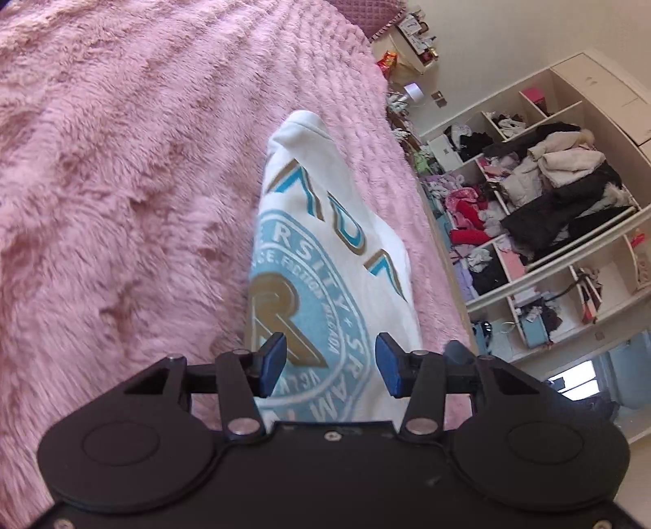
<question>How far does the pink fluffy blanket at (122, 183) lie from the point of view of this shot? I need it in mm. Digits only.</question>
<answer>144</answer>
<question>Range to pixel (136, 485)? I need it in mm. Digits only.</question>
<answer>36</answer>
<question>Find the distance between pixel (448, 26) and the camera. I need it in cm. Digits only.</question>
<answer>165.2</answer>
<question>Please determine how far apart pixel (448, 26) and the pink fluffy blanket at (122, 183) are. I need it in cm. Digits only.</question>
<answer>253.7</answer>
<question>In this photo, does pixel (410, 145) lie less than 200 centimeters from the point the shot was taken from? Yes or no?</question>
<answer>Yes</answer>
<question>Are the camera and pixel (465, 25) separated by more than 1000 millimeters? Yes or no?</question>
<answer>Yes</answer>
